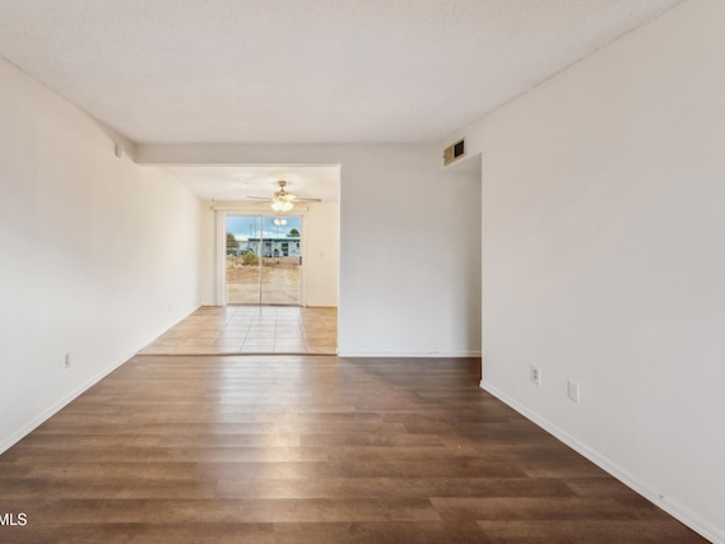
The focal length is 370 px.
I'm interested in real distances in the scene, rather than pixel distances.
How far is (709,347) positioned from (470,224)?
2773mm

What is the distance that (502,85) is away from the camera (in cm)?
267

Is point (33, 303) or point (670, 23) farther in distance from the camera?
point (33, 303)

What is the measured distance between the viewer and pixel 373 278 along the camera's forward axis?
164 inches

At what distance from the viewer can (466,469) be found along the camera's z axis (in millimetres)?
2048

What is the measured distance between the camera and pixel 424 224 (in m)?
4.21

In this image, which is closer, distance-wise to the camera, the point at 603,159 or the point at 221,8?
the point at 221,8

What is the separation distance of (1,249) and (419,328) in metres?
3.59

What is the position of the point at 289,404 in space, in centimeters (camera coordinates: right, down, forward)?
(-57, 103, 284)

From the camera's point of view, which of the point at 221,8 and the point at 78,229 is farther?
the point at 78,229

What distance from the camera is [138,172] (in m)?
4.09

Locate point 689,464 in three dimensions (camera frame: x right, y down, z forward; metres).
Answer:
(1.43, 0.84, 1.69)

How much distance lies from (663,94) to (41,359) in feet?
12.9

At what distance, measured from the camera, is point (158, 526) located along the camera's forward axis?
4.99 feet

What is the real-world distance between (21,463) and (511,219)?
11.6ft

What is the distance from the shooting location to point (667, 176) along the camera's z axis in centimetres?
180

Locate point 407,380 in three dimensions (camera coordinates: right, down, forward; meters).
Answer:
(0.41, 1.02, 3.48)

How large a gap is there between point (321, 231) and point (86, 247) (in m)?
5.67

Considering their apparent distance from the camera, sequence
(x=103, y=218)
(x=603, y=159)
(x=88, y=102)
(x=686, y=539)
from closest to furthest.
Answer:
(x=686, y=539)
(x=603, y=159)
(x=88, y=102)
(x=103, y=218)

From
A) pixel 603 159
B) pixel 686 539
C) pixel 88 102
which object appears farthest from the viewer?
pixel 88 102

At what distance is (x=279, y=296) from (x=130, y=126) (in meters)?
5.49

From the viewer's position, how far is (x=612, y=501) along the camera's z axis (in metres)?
1.83

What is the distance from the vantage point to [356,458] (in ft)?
6.95
